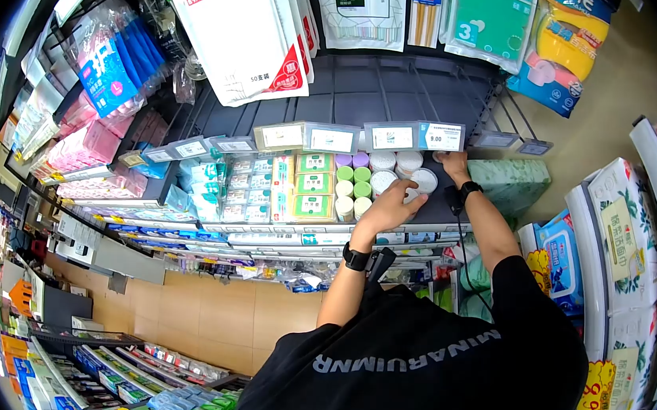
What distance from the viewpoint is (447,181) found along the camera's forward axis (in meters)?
0.584

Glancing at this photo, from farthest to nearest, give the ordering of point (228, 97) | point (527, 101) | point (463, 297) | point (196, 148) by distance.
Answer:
point (463, 297), point (527, 101), point (196, 148), point (228, 97)

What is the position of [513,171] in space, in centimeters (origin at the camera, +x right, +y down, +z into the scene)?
(63.0, -12.3, 65.9)

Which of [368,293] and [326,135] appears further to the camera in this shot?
[368,293]

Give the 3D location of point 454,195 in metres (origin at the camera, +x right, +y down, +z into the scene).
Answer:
(0.304, -0.025, 0.541)

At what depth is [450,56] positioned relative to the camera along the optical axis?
0.408m

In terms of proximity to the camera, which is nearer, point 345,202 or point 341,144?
point 341,144

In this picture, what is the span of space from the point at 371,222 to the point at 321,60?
35.2 cm

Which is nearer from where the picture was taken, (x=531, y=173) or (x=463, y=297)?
(x=531, y=173)

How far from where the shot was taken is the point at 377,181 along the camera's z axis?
0.644 m

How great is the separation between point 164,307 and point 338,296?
2132 millimetres

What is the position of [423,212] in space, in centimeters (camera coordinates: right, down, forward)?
(26.1, 2.0, 64.0)

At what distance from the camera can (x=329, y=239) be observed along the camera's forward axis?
0.859 meters

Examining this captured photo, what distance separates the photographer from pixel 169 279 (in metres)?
1.717

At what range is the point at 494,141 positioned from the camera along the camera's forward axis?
0.330 metres

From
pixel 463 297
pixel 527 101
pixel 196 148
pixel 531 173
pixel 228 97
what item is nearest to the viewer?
pixel 228 97

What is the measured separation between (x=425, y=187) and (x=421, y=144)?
32.0 cm

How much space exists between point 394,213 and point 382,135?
14.9 centimetres

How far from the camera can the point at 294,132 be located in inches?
13.69

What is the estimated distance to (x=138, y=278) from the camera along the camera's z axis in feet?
6.183

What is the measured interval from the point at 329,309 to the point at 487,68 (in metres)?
0.634

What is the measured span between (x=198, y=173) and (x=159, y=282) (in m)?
1.727

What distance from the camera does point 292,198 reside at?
2.304ft
